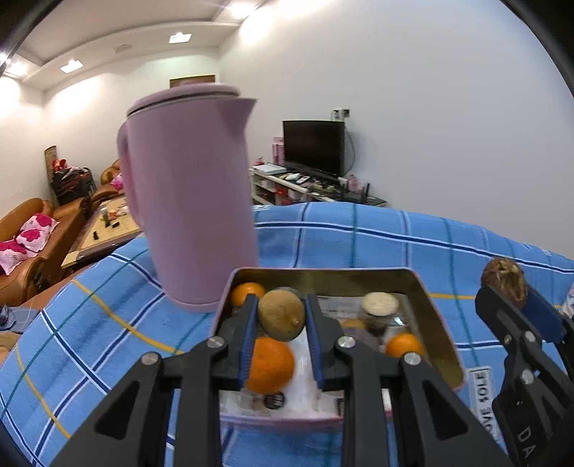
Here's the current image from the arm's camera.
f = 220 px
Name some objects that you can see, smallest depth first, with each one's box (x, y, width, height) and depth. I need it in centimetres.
- rectangular storage box: [212, 268, 252, 160]; 14.1 cm
- orange fruit: [245, 337, 50, 58]; 14.5 cm
- orange fruit: [385, 333, 40, 25]; 15.2 cm
- pink electric kettle: [117, 83, 142, 228]; 15.6 cm
- small jar: [361, 292, 39, 43]; 18.4 cm
- orange fruit: [231, 282, 35, 24]; 21.0 cm
- wooden coffee table: [61, 196, 81, 73]; 107.9 cm
- black television: [283, 120, 62, 58]; 174.3 cm
- brown leather sofa: [90, 159, 34, 50]; 225.6 cm
- white tv stand: [249, 168, 137, 38]; 227.8 cm
- pink floral pillow: [110, 173, 14, 18]; 241.1 cm

